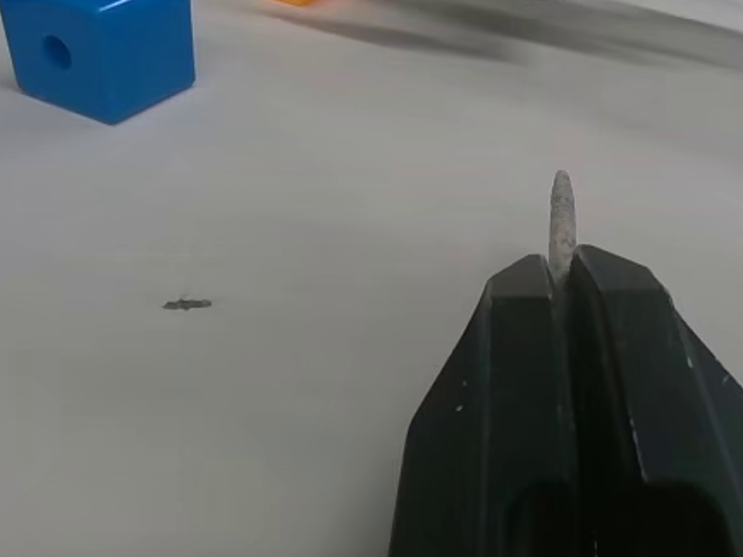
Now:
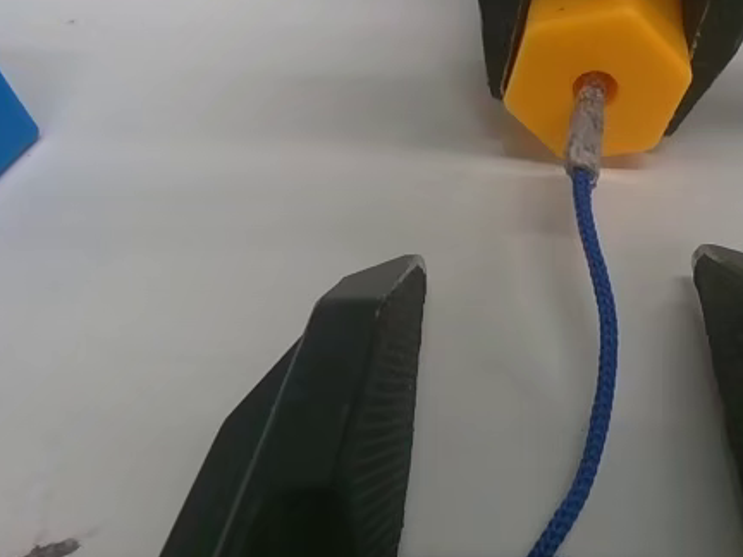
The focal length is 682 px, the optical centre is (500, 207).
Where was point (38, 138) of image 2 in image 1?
[192, 86]
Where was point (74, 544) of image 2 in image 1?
[208, 303]
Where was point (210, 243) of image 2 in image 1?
[316, 168]
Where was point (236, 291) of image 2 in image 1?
[333, 197]
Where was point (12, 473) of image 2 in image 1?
[166, 258]
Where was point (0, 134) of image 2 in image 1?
[170, 73]
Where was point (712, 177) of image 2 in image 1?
[675, 211]
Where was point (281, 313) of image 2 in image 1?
[364, 215]
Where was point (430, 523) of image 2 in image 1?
[458, 340]
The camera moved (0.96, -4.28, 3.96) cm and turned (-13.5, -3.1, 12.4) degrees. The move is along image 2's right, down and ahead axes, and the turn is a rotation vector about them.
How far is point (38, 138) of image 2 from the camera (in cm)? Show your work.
In image 1: (192, 86)
Lens distortion: small
Corrected for the turn = (192, 86) rotated by (13.5, 3.1, -12.4) degrees = (181, -14)
Shift in y = -14 - 138 = -152 px
Pixels from centre = -14 - 207 = -221 px
Depth = (focal length × move down - pixels from centre × move ahead) / shift = (682 × (-4.28) - (-221) × 3.96) / (-152) = (-2918.96 - (-875.16)) / (-152) = -2043.8 / (-152) = 13.4 cm
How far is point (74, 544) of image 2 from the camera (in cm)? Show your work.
In image 1: (208, 303)
Lens distortion: small
Corrected for the turn = (208, 303) rotated by (13.5, 3.1, -12.4) degrees = (264, 197)
Shift in y = 197 - 544 = -347 px
Pixels from centre = 197 - 207 = -10 px
Depth = (focal length × move down - pixels from centre × move ahead) / shift = (682 × (-4.28) - (-10) × 3.96) / (-347) = (-2918.96 - (-39.6)) / (-347) = -2879.36 / (-347) = 8.3 cm
